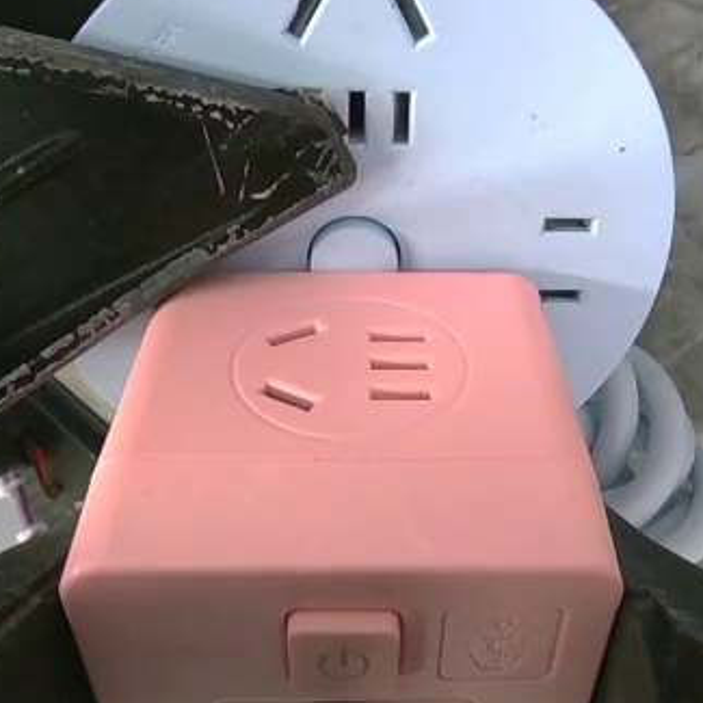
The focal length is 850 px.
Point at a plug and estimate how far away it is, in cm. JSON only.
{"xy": [345, 580], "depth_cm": 8.7}
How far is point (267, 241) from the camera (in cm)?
13.3
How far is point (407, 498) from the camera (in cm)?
9.4
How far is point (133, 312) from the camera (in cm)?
12.3
